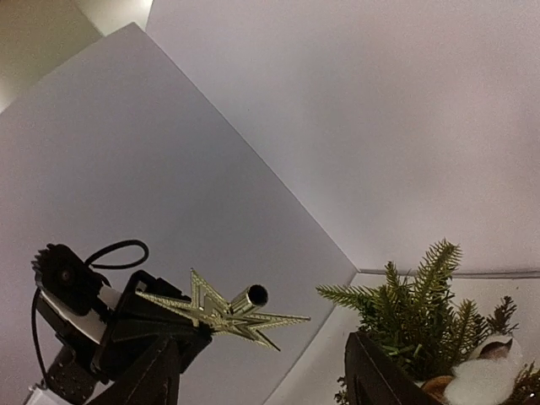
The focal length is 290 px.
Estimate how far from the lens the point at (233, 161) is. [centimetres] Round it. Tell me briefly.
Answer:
The distance from the camera to the point at (233, 161) is 70 cm.
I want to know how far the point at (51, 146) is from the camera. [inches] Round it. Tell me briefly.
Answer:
The camera sees the point at (51, 146) at a depth of 20 in.
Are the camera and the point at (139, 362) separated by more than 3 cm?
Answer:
Yes
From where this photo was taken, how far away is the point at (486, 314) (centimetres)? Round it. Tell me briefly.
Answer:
Seen from the camera, the point at (486, 314) lies at a depth of 41 cm.
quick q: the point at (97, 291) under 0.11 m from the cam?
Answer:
No
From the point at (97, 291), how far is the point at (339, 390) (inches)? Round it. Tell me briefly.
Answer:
From the point at (97, 291) to the point at (339, 390) it is 22 in.
